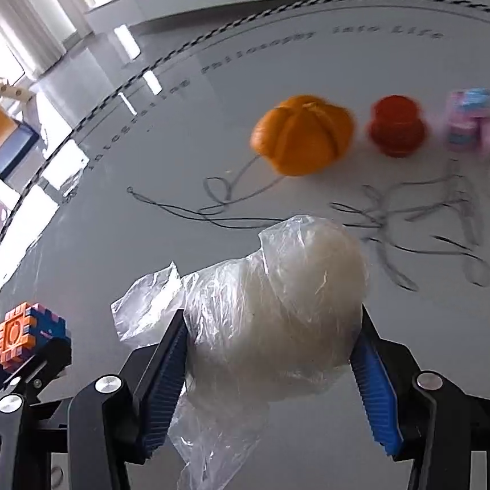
Sweeping your eyes across the image from left to right, which do you reach first, the orange pumpkin-shaped toy at 305,133 or the red toy at 397,128? -> the orange pumpkin-shaped toy
If a tool must reach the red toy at 397,128 from the side facing the orange pumpkin-shaped toy at 305,133, is that left or right, from the camera's view? -> left
